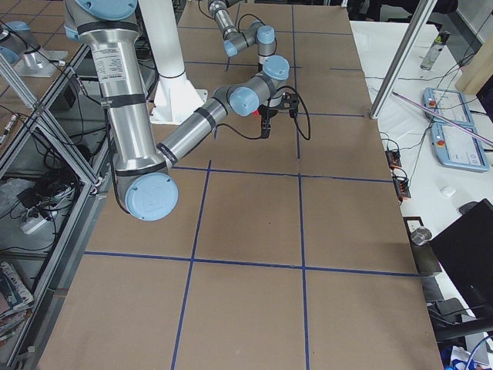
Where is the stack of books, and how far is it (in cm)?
(16, 302), 153.1 cm
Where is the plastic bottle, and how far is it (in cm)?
(430, 60), 181.2 cm
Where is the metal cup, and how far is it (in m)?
(420, 237), 1.086 m
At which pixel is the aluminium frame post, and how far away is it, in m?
(409, 46), 1.115 m
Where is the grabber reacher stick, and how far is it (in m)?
(461, 128), 1.509 m
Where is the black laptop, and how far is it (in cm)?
(464, 251), 85.9 cm
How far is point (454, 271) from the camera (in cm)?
91.9
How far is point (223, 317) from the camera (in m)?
0.915
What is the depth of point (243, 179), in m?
1.227
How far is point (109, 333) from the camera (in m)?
0.890
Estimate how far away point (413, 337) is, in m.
0.883
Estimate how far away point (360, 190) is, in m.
1.200
